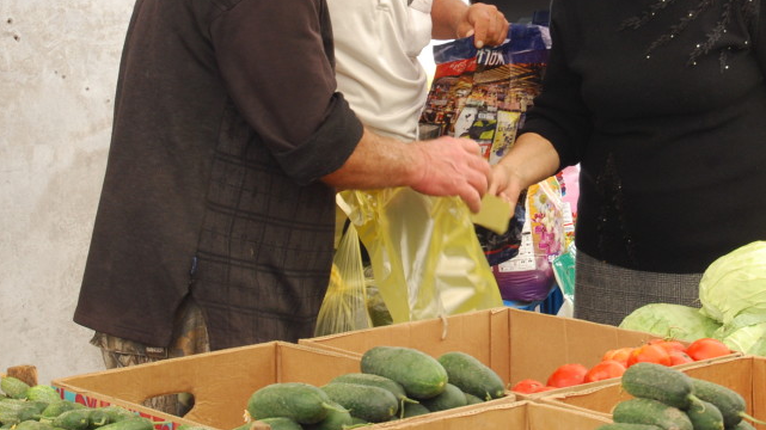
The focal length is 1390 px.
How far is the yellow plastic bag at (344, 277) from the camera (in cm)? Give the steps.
Edges: (338, 219), (354, 331)
Physical size ≈ 23.9 cm
Size in pixels = √((354 - 338)² + (331 - 219)²) = 113 px
Depth = focal length · physical size / size in pixels = 1390 · 23.9 / 113 = 294.0 cm
